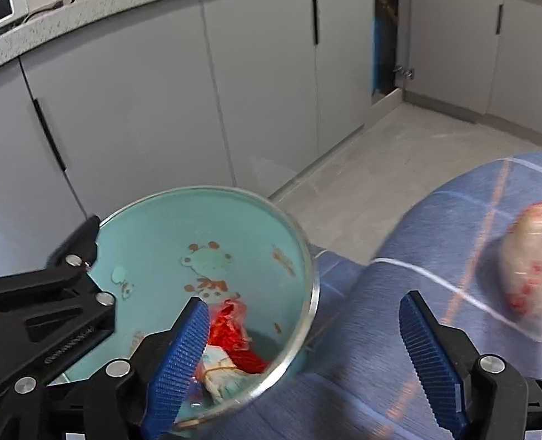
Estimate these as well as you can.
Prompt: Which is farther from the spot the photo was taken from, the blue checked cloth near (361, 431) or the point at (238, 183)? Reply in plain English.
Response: Between the blue checked cloth near (361, 431) and the point at (238, 183), the one lying at greater depth is the point at (238, 183).

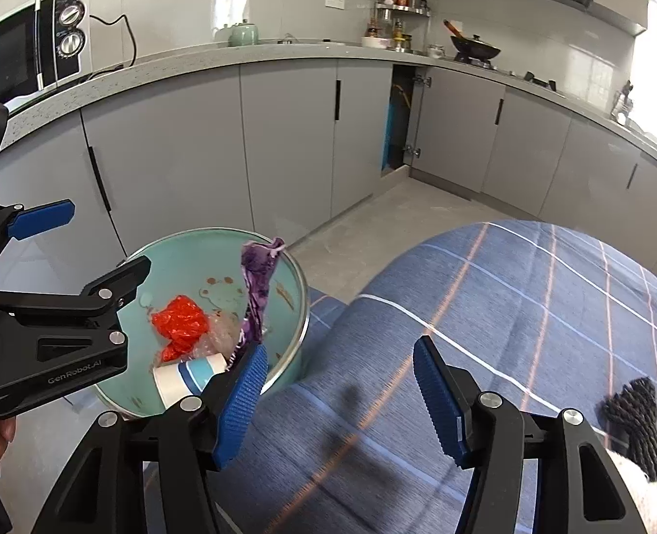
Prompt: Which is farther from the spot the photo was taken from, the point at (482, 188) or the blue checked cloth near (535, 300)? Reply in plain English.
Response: Between the point at (482, 188) and the blue checked cloth near (535, 300), the one lying at greater depth is the point at (482, 188).

